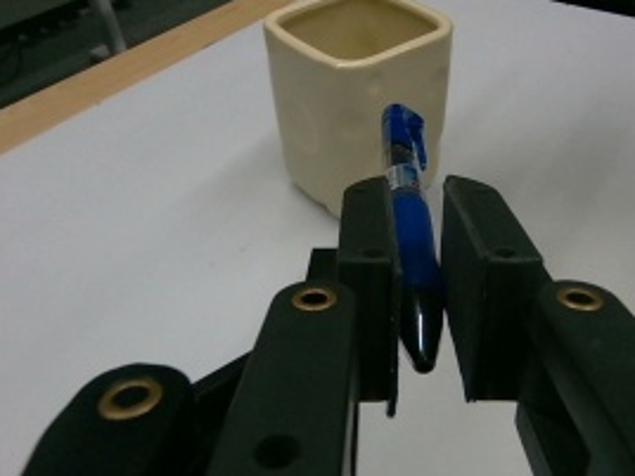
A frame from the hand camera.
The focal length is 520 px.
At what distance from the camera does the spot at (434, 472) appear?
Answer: I'd estimate 210 millimeters.
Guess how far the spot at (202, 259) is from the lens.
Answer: 310 millimeters, roughly.
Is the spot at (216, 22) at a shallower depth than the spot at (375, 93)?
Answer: no
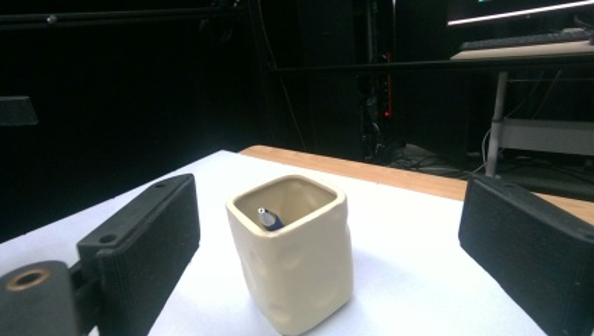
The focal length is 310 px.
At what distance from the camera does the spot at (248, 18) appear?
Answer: I'd estimate 1392 millimeters.
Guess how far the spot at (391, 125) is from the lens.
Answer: 2076 millimeters, roughly.
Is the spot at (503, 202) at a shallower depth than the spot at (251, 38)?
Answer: yes
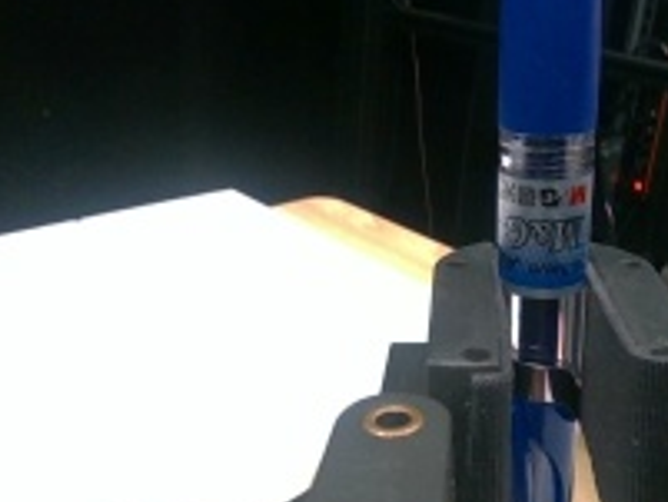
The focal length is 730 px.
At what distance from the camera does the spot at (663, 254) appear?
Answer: I'd estimate 1914 millimeters.
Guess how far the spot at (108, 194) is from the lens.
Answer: 1286 millimeters, roughly.
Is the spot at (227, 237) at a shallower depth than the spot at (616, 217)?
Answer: yes
